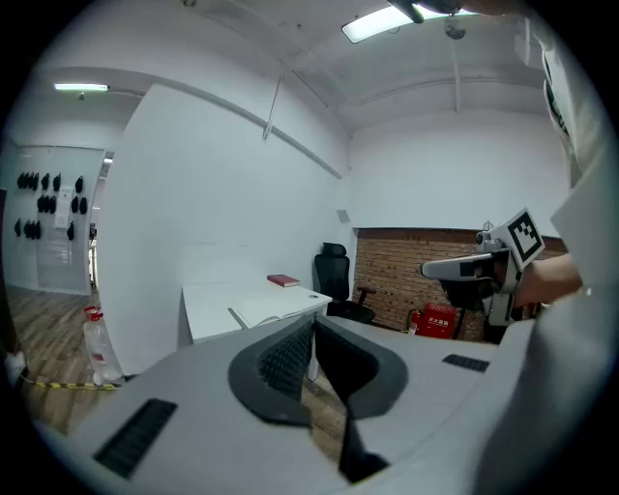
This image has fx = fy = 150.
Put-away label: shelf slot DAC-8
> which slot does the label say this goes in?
It goes in shelf slot DAC-8.
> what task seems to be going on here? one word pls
Demonstration
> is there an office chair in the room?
Yes, there's a black office chair by the desk.
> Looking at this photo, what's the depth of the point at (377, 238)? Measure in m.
2.02m.
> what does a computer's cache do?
It keeps frequently used data close at hand so it can be read faster.
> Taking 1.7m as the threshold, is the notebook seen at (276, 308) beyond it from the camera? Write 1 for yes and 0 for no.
0
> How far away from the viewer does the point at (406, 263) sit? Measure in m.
1.73m.
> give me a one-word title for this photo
Workspace
